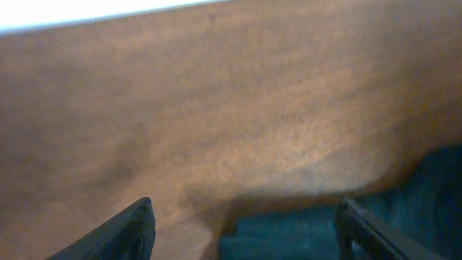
**Is the dark fabric located at <439, 206> left or right of the robot hand?**
I'm going with right.

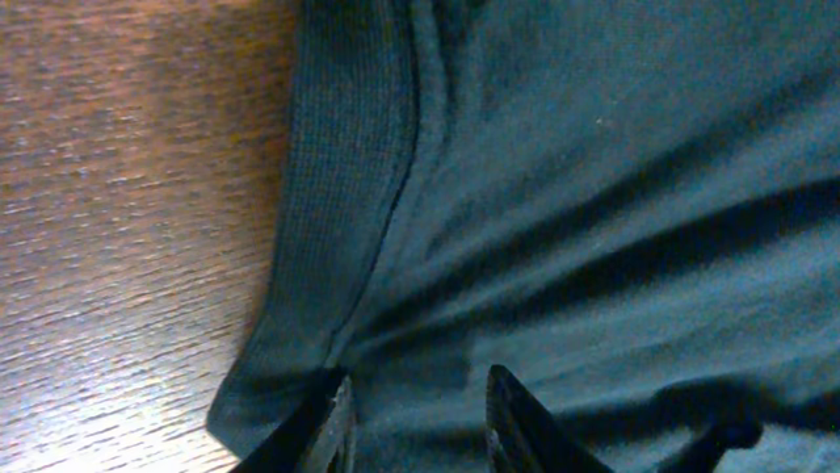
**Is the fabric located at <561, 209> left or right of the robot hand?**
I'm going with right.

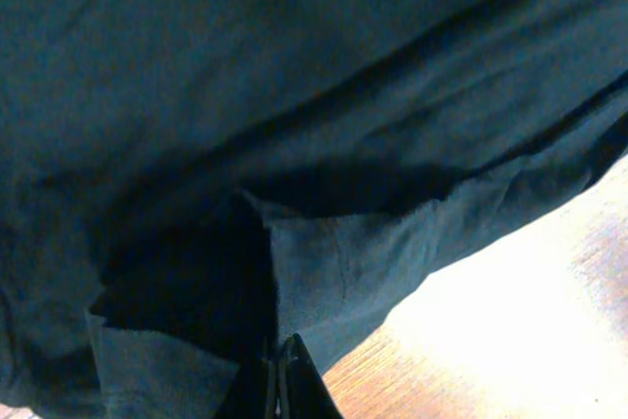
**Is the black fabric located at <197, 162> left or right of the robot hand?**
I'm going with left.

